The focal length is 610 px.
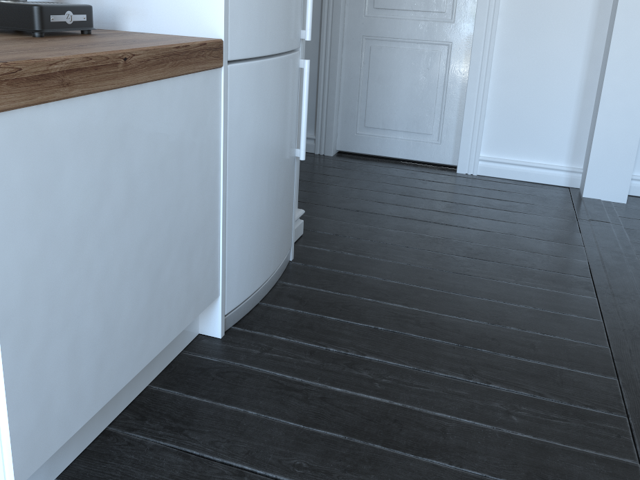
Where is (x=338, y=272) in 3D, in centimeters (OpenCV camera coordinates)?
(7, 12, 233)

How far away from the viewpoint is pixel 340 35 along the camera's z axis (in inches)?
143

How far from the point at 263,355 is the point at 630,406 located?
999 millimetres

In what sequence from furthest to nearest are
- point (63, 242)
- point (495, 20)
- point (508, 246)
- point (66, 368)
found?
point (495, 20)
point (508, 246)
point (66, 368)
point (63, 242)

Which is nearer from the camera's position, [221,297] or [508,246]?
[221,297]

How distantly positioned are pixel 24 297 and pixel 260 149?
0.94 m

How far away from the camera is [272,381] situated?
1684mm

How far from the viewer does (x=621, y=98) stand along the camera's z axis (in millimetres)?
3132

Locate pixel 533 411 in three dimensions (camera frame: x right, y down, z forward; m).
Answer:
(0.55, 0.44, 1.63)

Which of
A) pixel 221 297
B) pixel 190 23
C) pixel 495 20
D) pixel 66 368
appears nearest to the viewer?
pixel 66 368

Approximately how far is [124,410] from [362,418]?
0.58 metres

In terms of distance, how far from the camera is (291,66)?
6.50 ft

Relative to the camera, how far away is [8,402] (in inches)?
41.6

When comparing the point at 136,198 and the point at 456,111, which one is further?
the point at 456,111

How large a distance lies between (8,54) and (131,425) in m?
0.91

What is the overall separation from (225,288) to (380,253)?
0.87 meters

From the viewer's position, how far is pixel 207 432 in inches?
58.5

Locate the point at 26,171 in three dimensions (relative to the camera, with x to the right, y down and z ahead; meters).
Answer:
(-0.48, -0.11, 0.98)

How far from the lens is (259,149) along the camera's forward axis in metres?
1.83

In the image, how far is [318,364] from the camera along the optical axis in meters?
1.77

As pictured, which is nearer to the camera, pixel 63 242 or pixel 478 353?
pixel 63 242

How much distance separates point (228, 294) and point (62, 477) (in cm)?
67

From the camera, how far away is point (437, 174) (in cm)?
366
